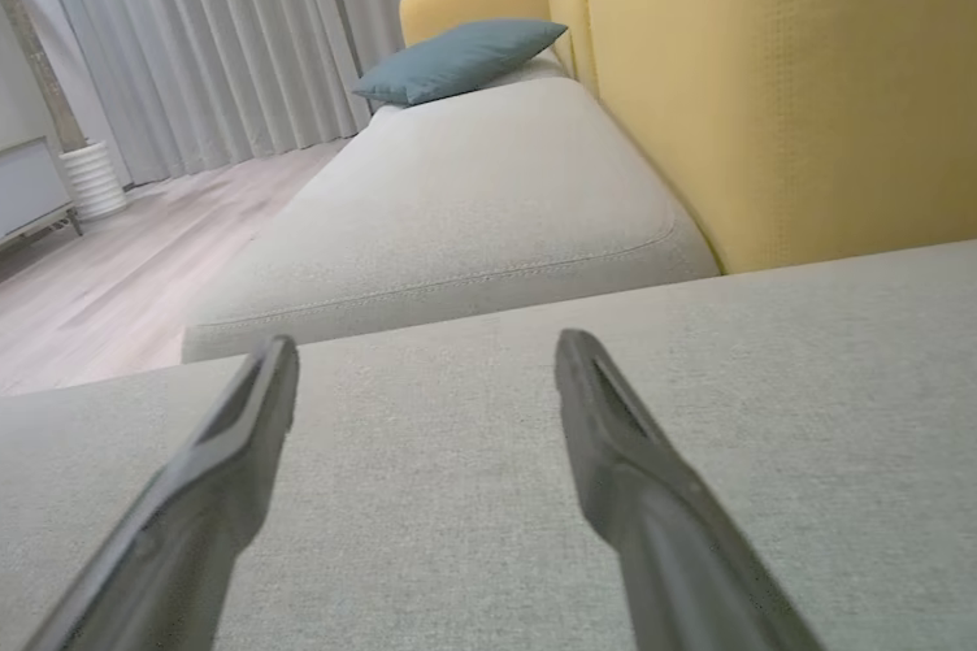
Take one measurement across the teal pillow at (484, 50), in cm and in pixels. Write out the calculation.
Actual size: about 51.5 cm
Endpoints: (371, 98), (551, 22)
Size in pixels = sqrt((551 - 371)^2 + (98 - 22)^2) = 195 px
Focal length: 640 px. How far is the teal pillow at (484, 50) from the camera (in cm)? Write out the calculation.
Depth = focal length * actual size / size in pixels = 640 * 51.5 / 195 = 169.0 cm
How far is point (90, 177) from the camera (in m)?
3.290
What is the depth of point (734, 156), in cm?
54.6
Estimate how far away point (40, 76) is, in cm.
314.9
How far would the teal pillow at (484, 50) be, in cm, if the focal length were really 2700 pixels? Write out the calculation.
Depth = focal length * actual size / size in pixels = 2700 * 51.5 / 195 = 713.1 cm
